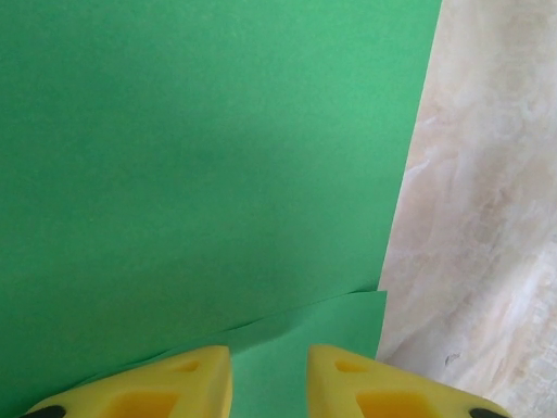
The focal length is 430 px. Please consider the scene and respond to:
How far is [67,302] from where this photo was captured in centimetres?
6.5

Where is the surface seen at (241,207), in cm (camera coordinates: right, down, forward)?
(-0.7, 0.0, 8.3)

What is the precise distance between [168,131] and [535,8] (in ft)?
0.44

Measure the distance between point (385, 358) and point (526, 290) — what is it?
12.7cm

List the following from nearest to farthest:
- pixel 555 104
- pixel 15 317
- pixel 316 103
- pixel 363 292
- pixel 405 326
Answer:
1. pixel 15 317
2. pixel 316 103
3. pixel 363 292
4. pixel 405 326
5. pixel 555 104

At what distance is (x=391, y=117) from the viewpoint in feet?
0.35

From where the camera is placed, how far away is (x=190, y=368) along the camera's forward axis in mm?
78

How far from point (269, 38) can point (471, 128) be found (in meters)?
0.09

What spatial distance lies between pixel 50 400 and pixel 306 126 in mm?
67

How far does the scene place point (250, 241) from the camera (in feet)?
0.29

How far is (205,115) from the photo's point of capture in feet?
0.24

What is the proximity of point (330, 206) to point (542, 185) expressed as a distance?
14.2 centimetres

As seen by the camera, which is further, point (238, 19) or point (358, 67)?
point (358, 67)

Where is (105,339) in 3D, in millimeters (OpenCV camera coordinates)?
(-29, 22, 72)

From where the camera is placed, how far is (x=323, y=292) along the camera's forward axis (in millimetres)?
109

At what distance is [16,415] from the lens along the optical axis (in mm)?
66

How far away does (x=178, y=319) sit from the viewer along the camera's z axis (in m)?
0.08

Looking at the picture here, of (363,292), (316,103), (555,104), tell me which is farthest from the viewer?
(555,104)

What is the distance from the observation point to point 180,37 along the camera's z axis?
65 millimetres

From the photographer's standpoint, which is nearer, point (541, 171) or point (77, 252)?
point (77, 252)

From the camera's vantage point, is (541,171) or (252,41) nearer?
(252,41)

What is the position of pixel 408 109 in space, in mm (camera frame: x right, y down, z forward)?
(33, -26, 110)
